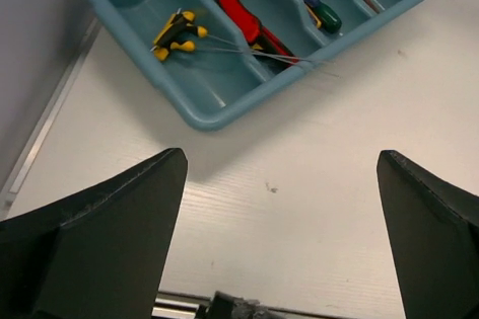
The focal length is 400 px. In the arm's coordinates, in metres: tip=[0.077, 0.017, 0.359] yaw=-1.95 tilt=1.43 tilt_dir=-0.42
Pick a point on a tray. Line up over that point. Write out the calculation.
Tray: pixel (206, 94)
Going straight down, the gripper lands at: (208, 283)
Offset right in the image ≈ -0.030 m
Offset up in the image ≈ 0.238 m
Image right, in the arm's axes = (cos(yaw), sin(yaw)) = (cos(-1.95), sin(-1.95)) = (-0.370, -0.929)
Image up, in the arm's axes = (-sin(yaw), cos(yaw)) = (0.929, -0.370)
Move = offset right · image right + offset up · image up = -0.030 · (-0.370, -0.929) + 0.238 · (0.929, -0.370) = (0.232, -0.060) m
Goal = tip + move = (0.077, 0.017) + (0.232, -0.060) = (0.309, -0.043) m
Length of the move = √(0.232² + (-0.060)²) = 0.240 m
Lined up to begin with (within 0.02 m)? 0.240 ≥ 0.02, so no
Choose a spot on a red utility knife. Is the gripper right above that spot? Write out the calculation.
Red utility knife: pixel (256, 34)
Going straight down, the gripper lands at: (208, 283)
Offset right in the image ≈ 0.027 m
Offset up in the image ≈ 0.326 m
Image right, in the arm's axes = (cos(yaw), sin(yaw)) = (cos(-1.95), sin(-1.95)) = (-0.370, -0.929)
Image up, in the arm's axes = (-sin(yaw), cos(yaw)) = (0.929, -0.370)
Move = offset right · image right + offset up · image up = 0.027 · (-0.370, -0.929) + 0.326 · (0.929, -0.370) = (0.293, -0.146) m
Goal = tip + move = (0.077, 0.017) + (0.293, -0.146) = (0.370, -0.129) m
Length of the move = √(0.293² + (-0.146)²) = 0.327 m
Lined up (within 0.02 m)? 0.327 ≥ 0.02, so no
